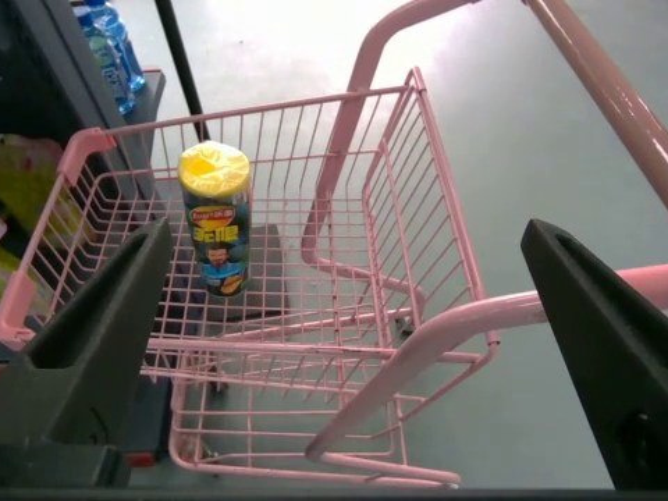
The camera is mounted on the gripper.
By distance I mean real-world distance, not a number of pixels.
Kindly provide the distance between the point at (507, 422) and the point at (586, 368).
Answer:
Approximately 109.9 centimeters.
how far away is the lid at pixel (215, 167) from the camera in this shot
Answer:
Approximately 42.1 centimeters.
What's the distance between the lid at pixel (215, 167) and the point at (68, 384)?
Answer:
Approximately 37.1 centimeters.
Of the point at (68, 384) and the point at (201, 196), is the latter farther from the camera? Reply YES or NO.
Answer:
YES.
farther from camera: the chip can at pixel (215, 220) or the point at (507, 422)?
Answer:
The point at (507, 422).
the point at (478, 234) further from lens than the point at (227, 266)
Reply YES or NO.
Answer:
YES.
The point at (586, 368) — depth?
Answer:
Approximately 9.5 centimeters.
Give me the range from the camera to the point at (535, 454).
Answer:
Approximately 103.0 centimeters.
